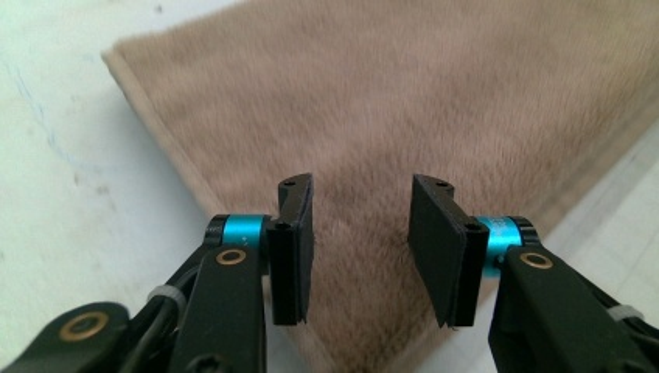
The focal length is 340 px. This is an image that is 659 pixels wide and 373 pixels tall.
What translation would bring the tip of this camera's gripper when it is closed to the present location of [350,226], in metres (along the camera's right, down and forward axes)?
(-0.003, 0.005, -0.007)

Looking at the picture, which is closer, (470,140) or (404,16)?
(470,140)

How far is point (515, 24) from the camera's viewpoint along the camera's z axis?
0.587 ft

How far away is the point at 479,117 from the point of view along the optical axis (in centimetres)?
14.1

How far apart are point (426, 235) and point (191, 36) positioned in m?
0.152

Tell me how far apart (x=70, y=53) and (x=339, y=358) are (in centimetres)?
22.5

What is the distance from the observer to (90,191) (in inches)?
5.76

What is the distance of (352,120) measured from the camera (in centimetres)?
13.9

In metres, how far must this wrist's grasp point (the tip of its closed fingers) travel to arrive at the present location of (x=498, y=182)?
0.051

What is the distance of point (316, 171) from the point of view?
121 millimetres

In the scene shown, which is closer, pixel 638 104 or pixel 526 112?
pixel 526 112

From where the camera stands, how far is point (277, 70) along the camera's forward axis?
16.1 centimetres

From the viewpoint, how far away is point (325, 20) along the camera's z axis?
0.585 ft

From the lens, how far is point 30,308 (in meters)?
0.119

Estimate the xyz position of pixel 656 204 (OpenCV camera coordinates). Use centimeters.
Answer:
(15.1, 0.8, 15.5)

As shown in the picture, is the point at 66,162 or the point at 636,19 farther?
the point at 636,19

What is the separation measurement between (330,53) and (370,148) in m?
0.066

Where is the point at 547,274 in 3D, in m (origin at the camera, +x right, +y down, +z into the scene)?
(0.042, 0.017, 0.065)

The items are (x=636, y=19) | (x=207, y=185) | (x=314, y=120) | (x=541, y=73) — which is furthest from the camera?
(x=636, y=19)

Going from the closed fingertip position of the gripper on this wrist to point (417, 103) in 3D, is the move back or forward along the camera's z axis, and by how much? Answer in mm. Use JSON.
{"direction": "forward", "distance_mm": 33}

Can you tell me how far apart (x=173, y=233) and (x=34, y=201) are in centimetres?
6.4

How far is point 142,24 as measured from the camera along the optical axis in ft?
0.703

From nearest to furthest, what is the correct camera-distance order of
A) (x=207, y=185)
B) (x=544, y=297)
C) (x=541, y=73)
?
1. (x=544, y=297)
2. (x=207, y=185)
3. (x=541, y=73)

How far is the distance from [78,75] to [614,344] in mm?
243

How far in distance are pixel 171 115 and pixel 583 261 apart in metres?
0.184

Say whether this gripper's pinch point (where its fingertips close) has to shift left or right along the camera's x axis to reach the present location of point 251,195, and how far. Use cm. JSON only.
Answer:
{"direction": "left", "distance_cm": 3.6}

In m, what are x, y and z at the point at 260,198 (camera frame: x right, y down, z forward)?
(-0.023, 0.004, 0.113)
